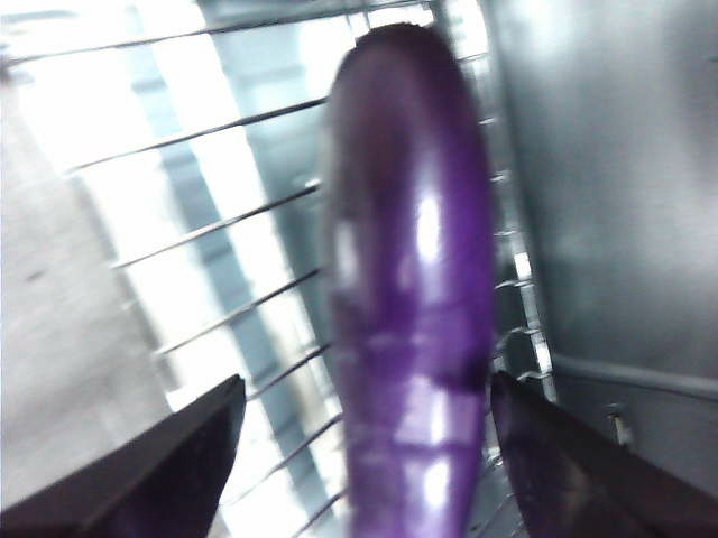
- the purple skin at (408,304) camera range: 109 millimeters.
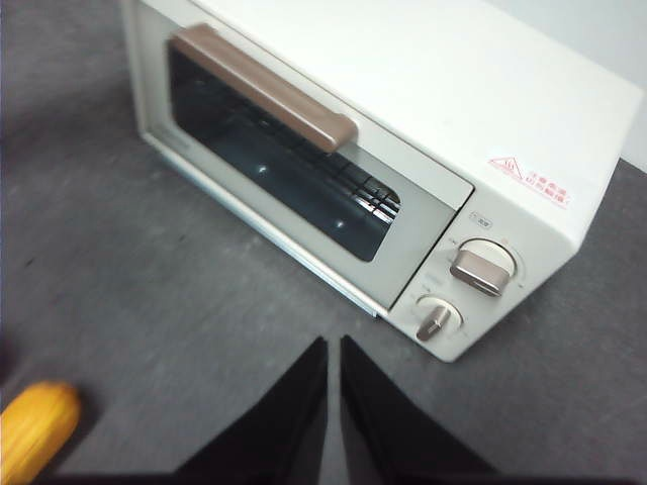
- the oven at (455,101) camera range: 292 millimeters.
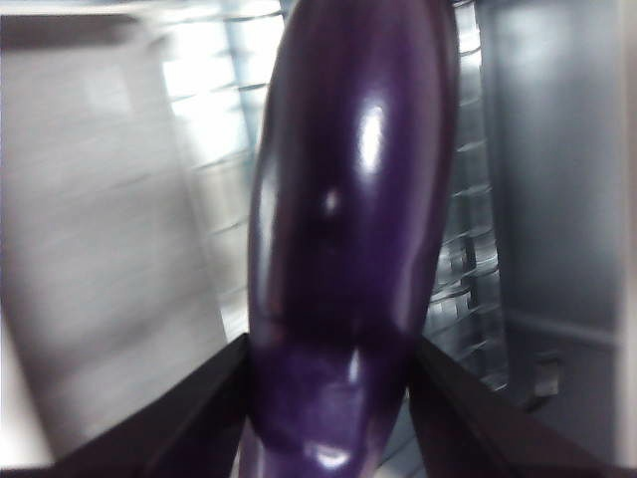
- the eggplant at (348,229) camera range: 90 millimeters.
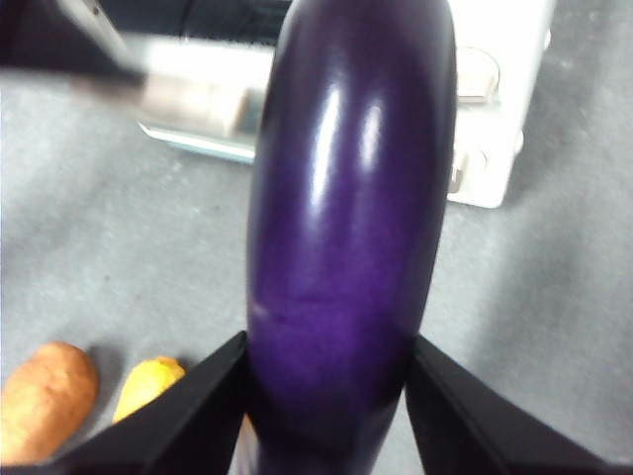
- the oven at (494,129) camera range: 280 millimeters.
